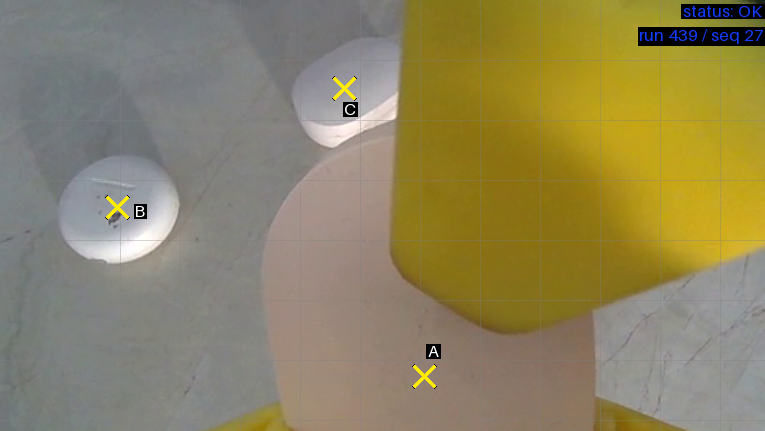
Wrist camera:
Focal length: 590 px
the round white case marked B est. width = 0.048 meters
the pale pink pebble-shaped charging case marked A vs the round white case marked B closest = the pale pink pebble-shaped charging case
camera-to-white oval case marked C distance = 0.267 meters
